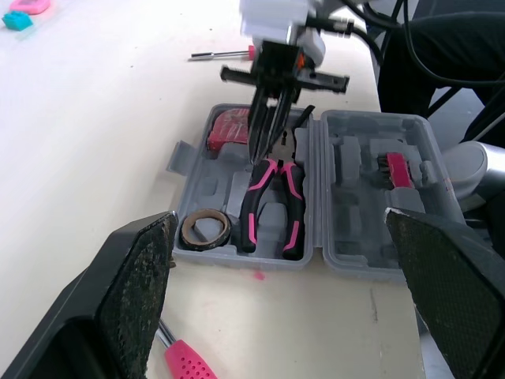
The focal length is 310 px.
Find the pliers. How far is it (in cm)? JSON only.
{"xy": [279, 159], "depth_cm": 31.5}
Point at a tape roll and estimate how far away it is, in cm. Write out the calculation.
Position in the image: (195, 245)
Opposite edges: (181, 230), (230, 230)
Apparent size = 230 − 181 = 49 px
True size ≈ 4.1 cm
Distance = focal length × true size ÷ apparent size = 310 × 4.1 ÷ 49 = 25.9 cm
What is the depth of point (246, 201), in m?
0.27
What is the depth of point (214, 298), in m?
0.24
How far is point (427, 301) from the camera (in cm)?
8.0
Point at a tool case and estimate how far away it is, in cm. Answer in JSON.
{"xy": [348, 197], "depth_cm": 28.8}
